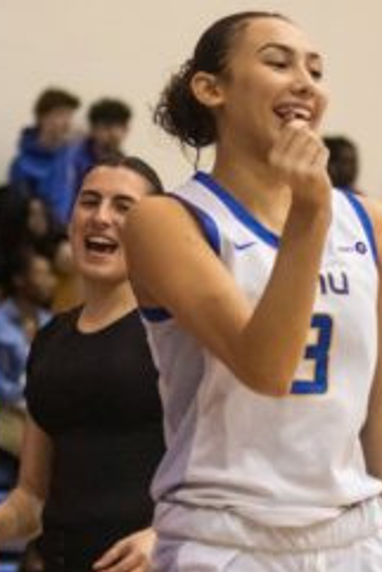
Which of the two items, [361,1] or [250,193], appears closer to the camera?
[250,193]

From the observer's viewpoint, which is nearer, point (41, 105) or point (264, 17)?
point (264, 17)

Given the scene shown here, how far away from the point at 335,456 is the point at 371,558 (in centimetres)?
16

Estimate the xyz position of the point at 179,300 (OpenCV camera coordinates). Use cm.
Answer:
(-2, 2, 353)

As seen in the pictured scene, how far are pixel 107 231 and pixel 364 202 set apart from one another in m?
1.05

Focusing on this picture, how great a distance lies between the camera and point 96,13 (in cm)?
1409

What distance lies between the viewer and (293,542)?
3.51 metres

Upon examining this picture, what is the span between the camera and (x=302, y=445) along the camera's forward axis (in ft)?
11.6

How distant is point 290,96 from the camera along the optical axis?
12.3 ft

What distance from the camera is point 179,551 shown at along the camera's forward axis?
357cm

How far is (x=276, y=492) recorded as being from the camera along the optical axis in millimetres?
3507

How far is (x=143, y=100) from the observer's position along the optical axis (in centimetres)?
1418

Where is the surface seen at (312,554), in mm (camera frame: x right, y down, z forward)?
(181, 400, 3518)

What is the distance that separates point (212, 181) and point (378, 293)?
320 millimetres

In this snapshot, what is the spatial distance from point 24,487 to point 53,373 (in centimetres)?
29

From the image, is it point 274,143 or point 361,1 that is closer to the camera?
point 274,143

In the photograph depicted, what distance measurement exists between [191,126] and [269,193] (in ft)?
0.83

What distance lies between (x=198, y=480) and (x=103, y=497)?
3.57 feet

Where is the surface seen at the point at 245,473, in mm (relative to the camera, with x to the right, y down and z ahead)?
(81, 279, 3519)

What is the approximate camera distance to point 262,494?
351cm

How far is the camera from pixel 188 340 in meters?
3.66
